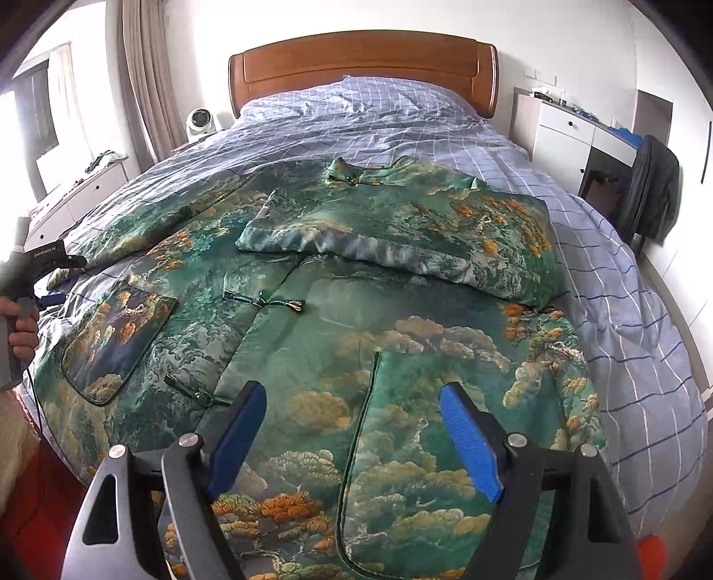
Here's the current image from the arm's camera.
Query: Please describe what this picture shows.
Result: A two-jawed gripper is positioned before a bed in a bedroom, on which a patterned garment has been laid out and partly folded, while a hand holding a dark device is visible at the left.
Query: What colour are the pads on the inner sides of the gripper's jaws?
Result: Blue
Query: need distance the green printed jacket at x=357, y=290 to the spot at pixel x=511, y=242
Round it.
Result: 17 cm
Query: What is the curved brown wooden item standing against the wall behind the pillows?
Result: A headboard
